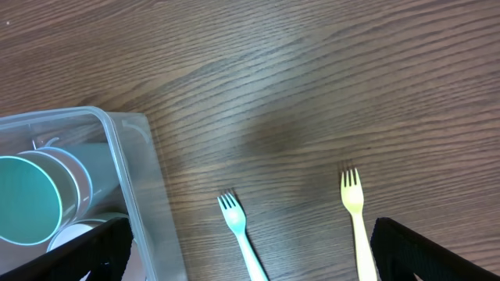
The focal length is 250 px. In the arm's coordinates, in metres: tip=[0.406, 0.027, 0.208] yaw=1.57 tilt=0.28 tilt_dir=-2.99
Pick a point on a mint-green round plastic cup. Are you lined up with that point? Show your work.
Mint-green round plastic cup: at (30, 197)
Going straight down, the gripper lands at: (256, 140)
Offset right in the image ≈ -0.188 m
Offset up in the image ≈ -0.033 m
Image right, in the arm's axes = (cos(yaw), sin(yaw)) = (cos(1.57), sin(1.57)) = (0.001, 1.000)
Image up, in the arm's axes = (-sin(yaw), cos(yaw)) = (-1.000, 0.001)
Move = offset right × image right + offset up × image up = -0.188 × (0.001, 1.000) + (-0.033) × (-1.000, 0.001) = (0.033, -0.188) m
Goal = tip + move = (0.406, 0.027) + (0.033, -0.188) = (0.439, -0.161) m
Distance to move = √(0.033² + (-0.188)²) = 0.191 m
Lined up (within 0.02 m)? 0.191 ≥ 0.02, so no
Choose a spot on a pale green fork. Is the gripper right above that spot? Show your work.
Pale green fork: at (351, 190)
Going straight down, the gripper lands at: (256, 140)
Offset right in the image ≈ 0.115 m
Offset up in the image ≈ -0.057 m
Image right, in the arm's axes = (cos(yaw), sin(yaw)) = (cos(1.57), sin(1.57)) = (0.001, 1.000)
Image up, in the arm's axes = (-sin(yaw), cos(yaw)) = (-1.000, 0.001)
Move = offset right × image right + offset up × image up = 0.115 × (0.001, 1.000) + (-0.057) × (-1.000, 0.001) = (0.057, 0.115) m
Goal = tip + move = (0.406, 0.027) + (0.057, 0.115) = (0.463, 0.142) m
Distance to move = √(0.057² + 0.115²) = 0.128 m
Lined up (within 0.02 m)? 0.128 ≥ 0.02, so no
